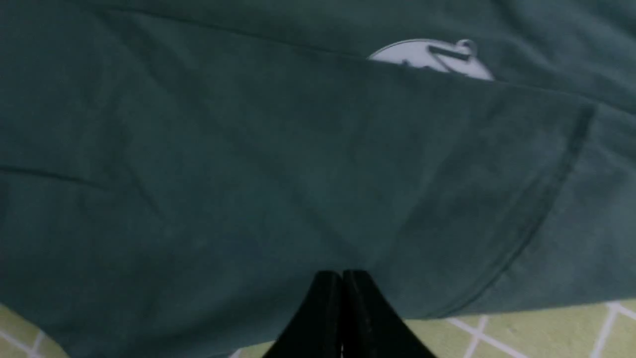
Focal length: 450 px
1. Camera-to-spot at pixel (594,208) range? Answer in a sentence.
In camera coordinates, the spot at pixel (594,208) has a depth of 20.9 centimetres.
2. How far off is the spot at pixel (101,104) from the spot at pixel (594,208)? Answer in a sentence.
The distance of the spot at pixel (594,208) from the spot at pixel (101,104) is about 25.4 centimetres.
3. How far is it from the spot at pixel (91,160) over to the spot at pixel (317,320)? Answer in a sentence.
Taking depth into account, the spot at pixel (91,160) and the spot at pixel (317,320) are 20.2 centimetres apart.
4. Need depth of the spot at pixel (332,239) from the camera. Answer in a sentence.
The z-distance from the camera to the spot at pixel (332,239) is 22.1 centimetres.
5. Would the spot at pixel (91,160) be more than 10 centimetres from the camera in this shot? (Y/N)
Y
